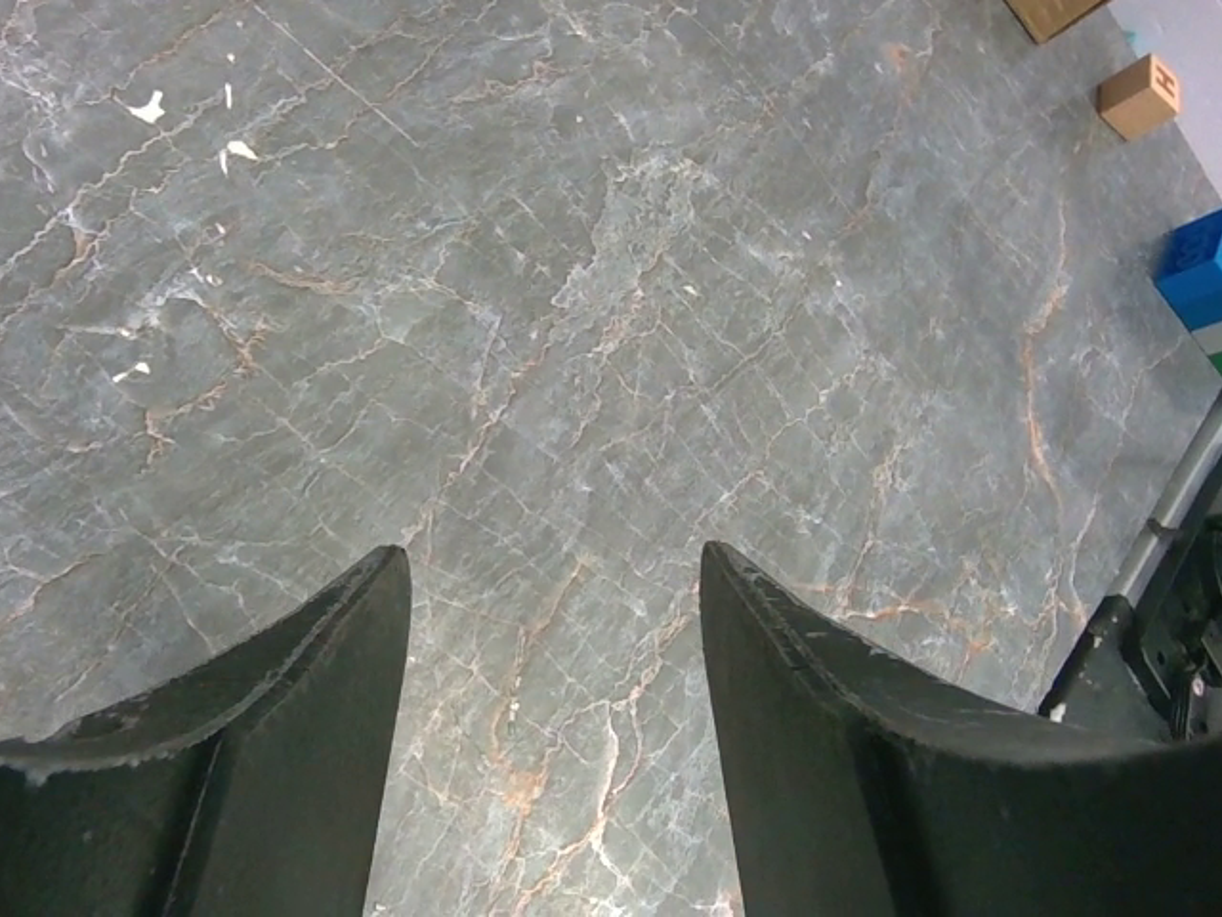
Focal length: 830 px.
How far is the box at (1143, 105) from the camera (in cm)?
50.9
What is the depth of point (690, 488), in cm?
28.3
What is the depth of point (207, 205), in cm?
22.8
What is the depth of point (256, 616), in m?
0.209
